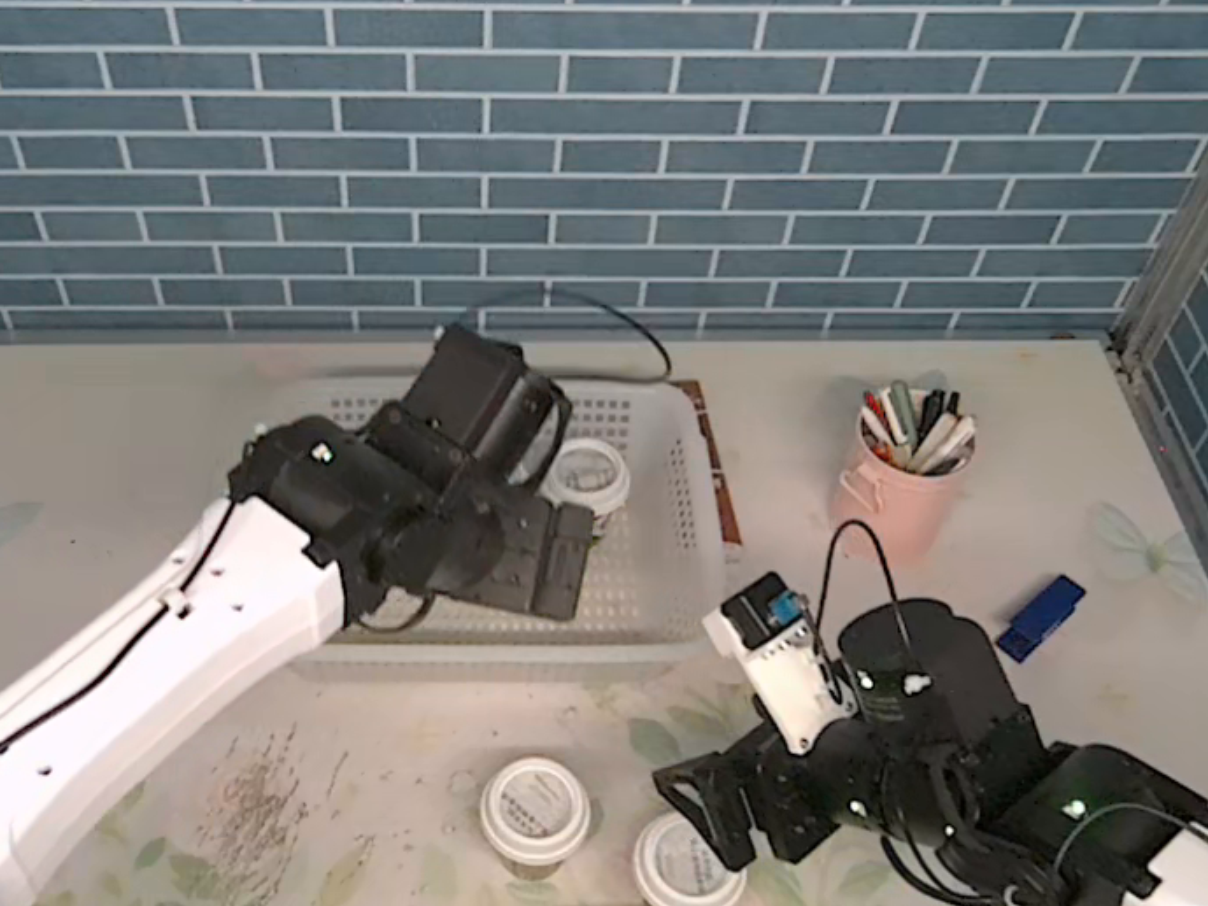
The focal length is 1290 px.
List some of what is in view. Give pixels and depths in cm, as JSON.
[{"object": "yogurt cup", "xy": [532, 815], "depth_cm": 86.3}, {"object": "pens in holder", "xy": [923, 430], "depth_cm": 103.9}, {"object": "red chopsticks packet", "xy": [728, 509], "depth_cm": 109.1}, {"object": "blue clip", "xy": [1037, 621], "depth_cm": 101.0}]
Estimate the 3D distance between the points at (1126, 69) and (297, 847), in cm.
89.6
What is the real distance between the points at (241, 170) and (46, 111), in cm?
16.6
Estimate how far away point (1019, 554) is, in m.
1.089
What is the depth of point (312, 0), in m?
0.999
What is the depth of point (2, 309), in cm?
125.0
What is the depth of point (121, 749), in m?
0.479
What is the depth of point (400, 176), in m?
1.127
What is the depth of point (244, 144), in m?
1.106
